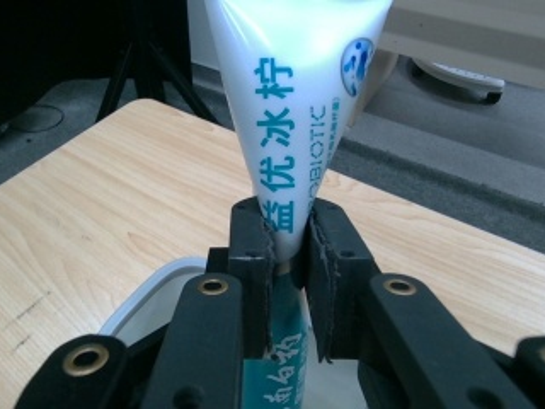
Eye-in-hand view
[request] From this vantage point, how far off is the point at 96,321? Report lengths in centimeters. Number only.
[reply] 27.7
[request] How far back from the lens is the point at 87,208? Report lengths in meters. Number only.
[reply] 0.355
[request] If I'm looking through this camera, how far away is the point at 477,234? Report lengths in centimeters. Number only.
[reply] 35.8
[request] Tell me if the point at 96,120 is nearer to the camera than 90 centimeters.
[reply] No
